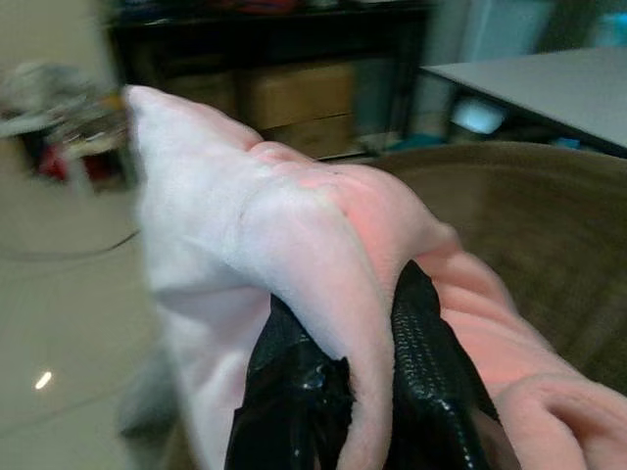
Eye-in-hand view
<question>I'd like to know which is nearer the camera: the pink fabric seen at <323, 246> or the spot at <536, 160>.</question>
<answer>The pink fabric seen at <323, 246>.</answer>
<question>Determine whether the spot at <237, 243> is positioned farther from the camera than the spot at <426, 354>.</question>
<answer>Yes.</answer>
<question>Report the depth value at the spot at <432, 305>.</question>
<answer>6.7 centimeters.</answer>
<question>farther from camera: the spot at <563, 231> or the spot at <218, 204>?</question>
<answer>The spot at <563, 231>.</answer>
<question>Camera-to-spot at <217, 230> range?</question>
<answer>10.2 centimeters.</answer>
